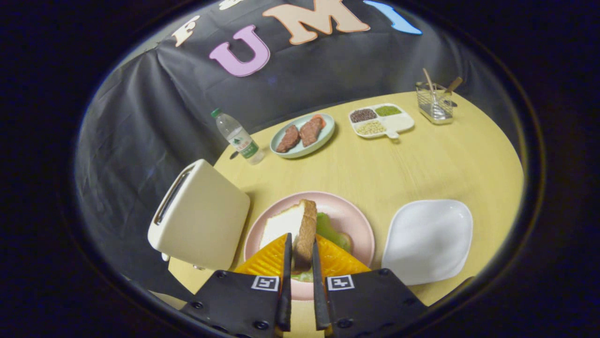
Euclidean the surface at x=190, y=183–the surface at x=293, y=179	0.217 meters.
round yellow table in view	Yes.
the surface at x=392, y=266 camera distance	0.138 meters.
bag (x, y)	Bag not found.
pixel of the cream toaster	x=199, y=218
pink plate in frame	Yes.
